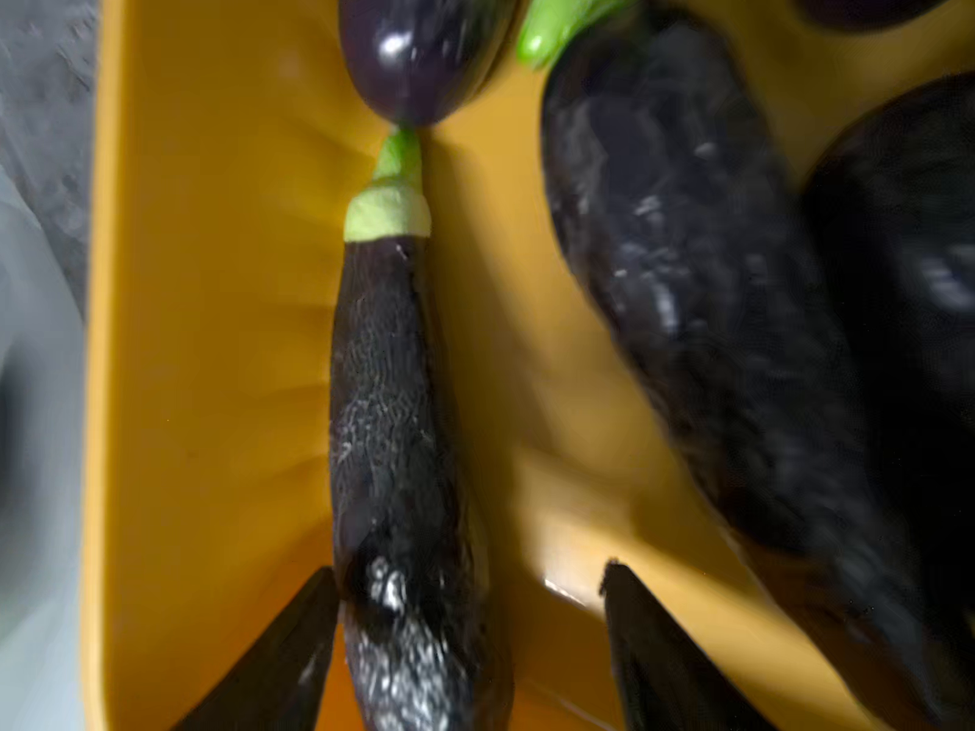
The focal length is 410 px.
In the photo, does the yellow tub located at column 238, row 132 need to be moved right or left to come in line with the stationary gripper?
[a] right
[b] left
-> a
Which side of the dark purple eggplant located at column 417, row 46 is the yellow tub located at column 238, row 132 on in the image, left or right?
[a] right
[b] left
-> b
up or down in the image to move the gripper toward the dark purple eggplant?
[a] up
[b] down
-> a
Considering only up and down in the image, which one takes the gripper away from the yellow tub located at column 238, row 132?
[a] down
[b] up
-> a
